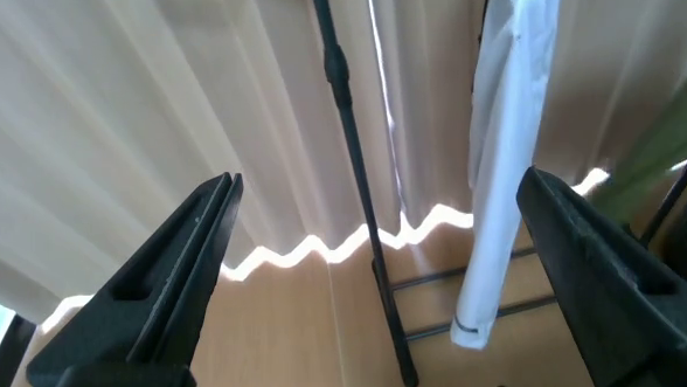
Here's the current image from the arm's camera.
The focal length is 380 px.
Q: Camera-to-spot at x=511, y=380 range, in inches? Just the number.
A: 38.3
Q: Distance from camera to the spot at x=229, y=323: does it exceed 85 inches?
A: No
Q: Distance of the spot at x=189, y=261 relative to the spot at x=464, y=21, in inches? Just the number.
A: 32.5
Q: between the spot at x=464, y=21 and the spot at x=98, y=214 which is further from camera
A: spot at x=98, y=214
Q: Compare the spot at x=432, y=299 with the spot at x=189, y=261: which one is closer to the camera?
A: spot at x=189, y=261
